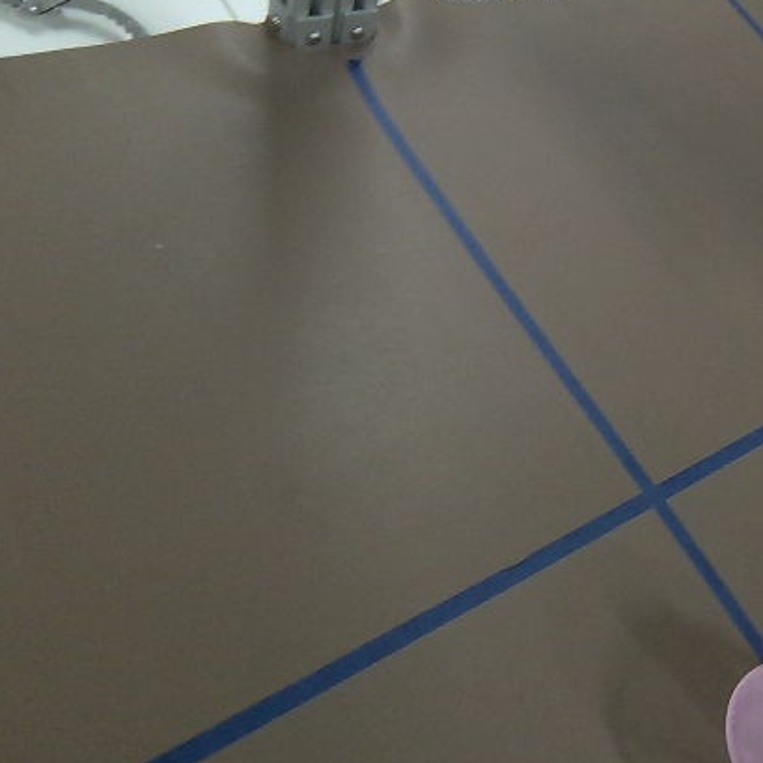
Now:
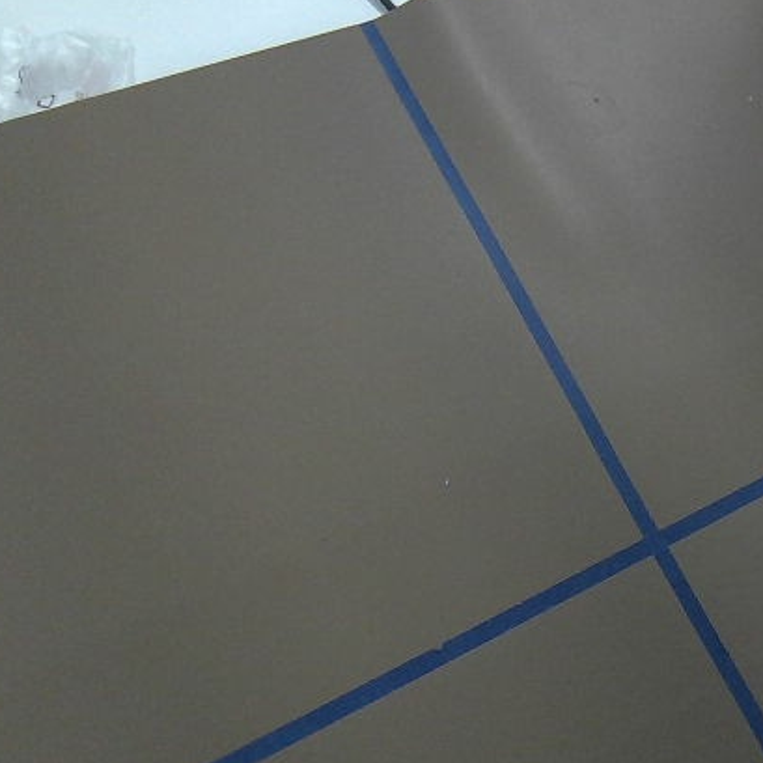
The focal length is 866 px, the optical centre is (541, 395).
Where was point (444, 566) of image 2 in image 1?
out of view
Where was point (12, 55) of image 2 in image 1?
out of view
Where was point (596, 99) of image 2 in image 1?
out of view
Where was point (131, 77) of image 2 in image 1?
out of view
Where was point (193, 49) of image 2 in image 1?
out of view
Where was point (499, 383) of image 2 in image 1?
out of view
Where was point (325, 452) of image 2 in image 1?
out of view
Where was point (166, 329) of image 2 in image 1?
out of view
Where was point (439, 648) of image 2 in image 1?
out of view
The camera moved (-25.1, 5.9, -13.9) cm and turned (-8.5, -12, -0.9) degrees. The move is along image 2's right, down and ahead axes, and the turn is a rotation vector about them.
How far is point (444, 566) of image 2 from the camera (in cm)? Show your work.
Match in image 1: out of view, so can't triangulate
Estimated depth ≈ 47.2 cm
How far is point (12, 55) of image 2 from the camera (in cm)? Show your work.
Match in image 1: out of view, so can't triangulate
Estimated depth ≈ 66.1 cm
